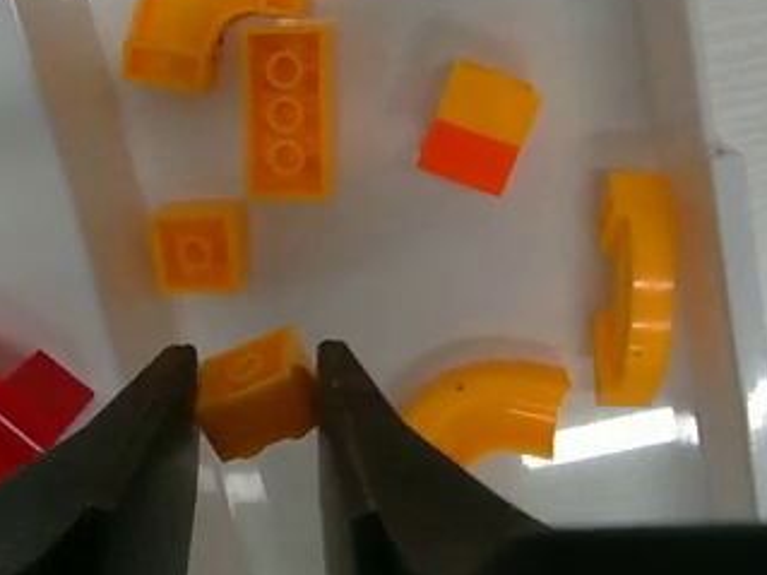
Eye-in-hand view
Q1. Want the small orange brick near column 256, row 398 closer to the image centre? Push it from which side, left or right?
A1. left

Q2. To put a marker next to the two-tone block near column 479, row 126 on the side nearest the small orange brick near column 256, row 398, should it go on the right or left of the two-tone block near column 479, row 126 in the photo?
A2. left

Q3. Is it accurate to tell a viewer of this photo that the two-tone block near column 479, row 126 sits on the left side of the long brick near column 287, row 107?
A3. no

